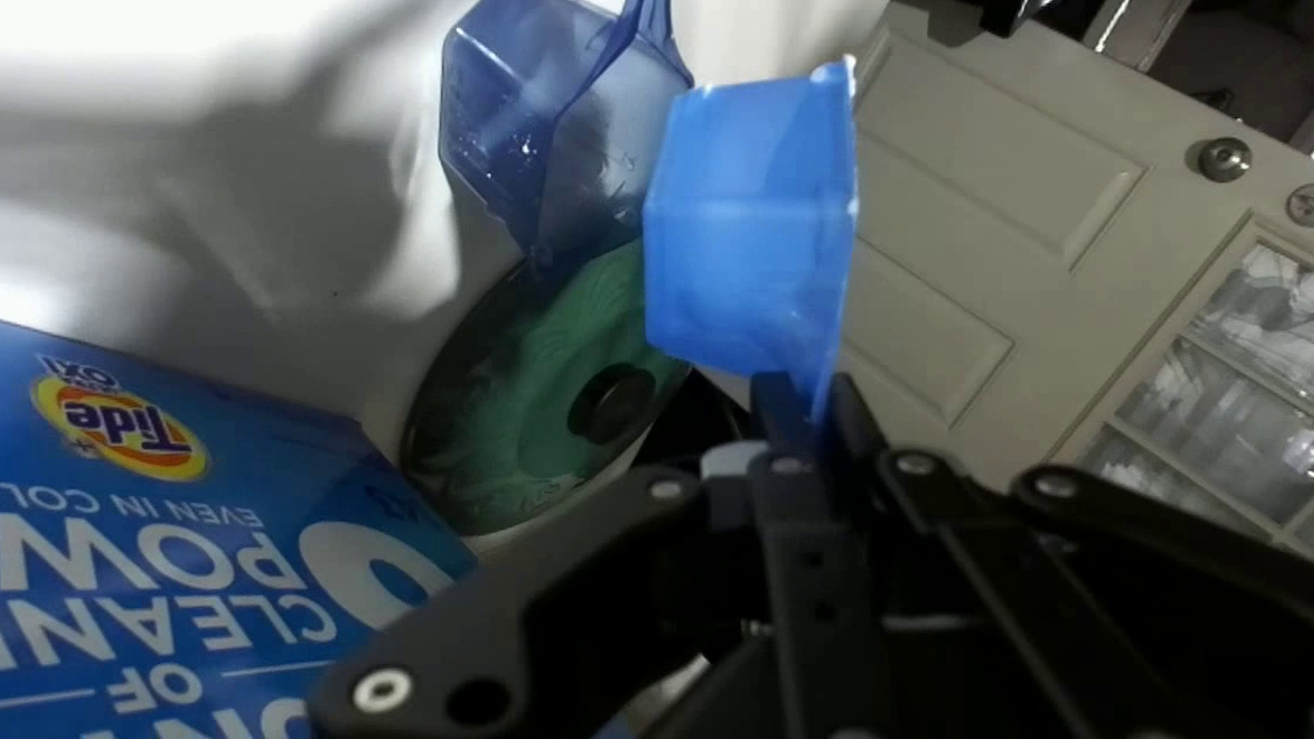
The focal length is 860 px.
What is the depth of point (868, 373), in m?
1.666
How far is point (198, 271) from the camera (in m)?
0.280
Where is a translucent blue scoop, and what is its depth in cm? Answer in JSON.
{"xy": [566, 76], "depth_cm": 26.8}
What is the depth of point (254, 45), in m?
0.248
